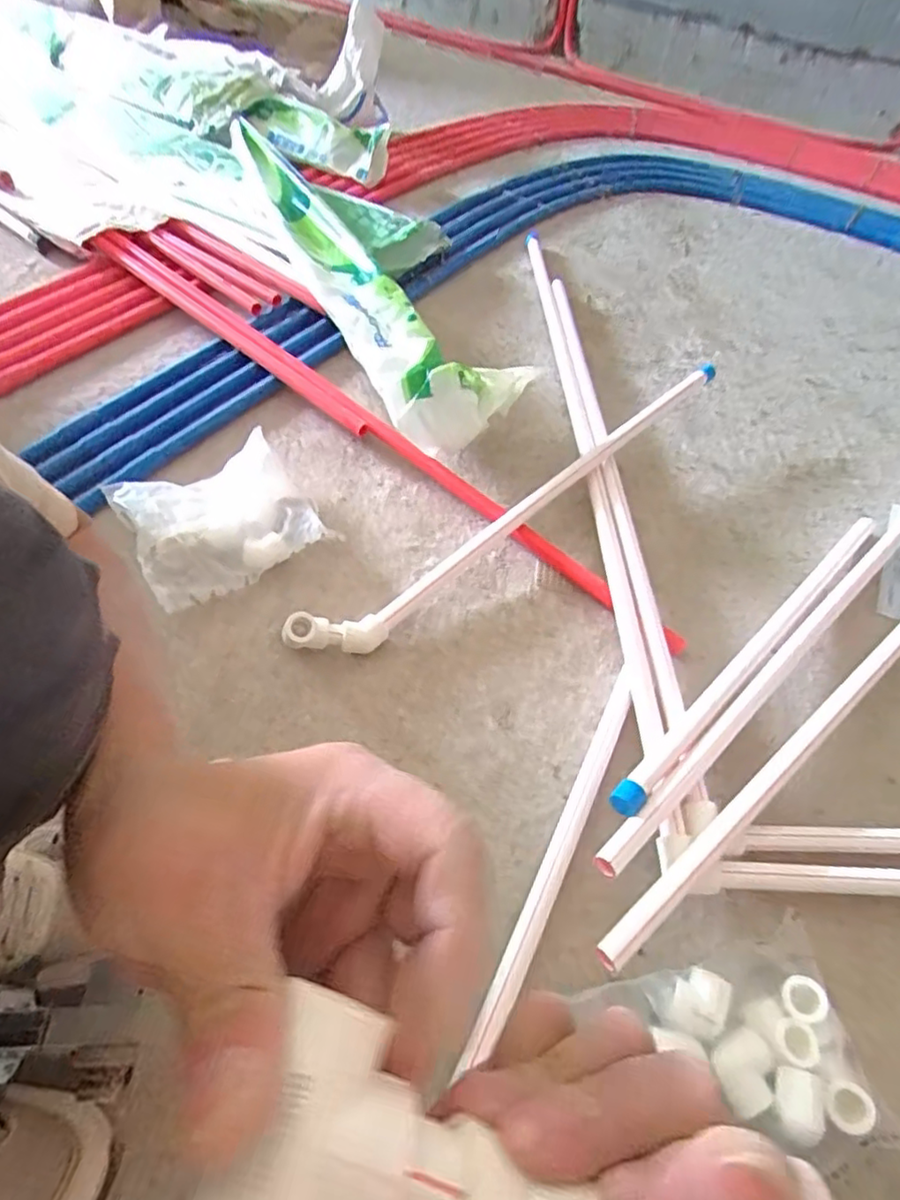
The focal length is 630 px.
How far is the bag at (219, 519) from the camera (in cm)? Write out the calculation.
Endpoints: (143, 578), (307, 499)
Physical size ≈ 20.5 cm
Apparent size = √((307 - 143)² + (578 - 499)²) = 182 px
Distance from the camera = focal length × physical size / apparent size = 630 × 20.5 / 182 = 71.0 cm
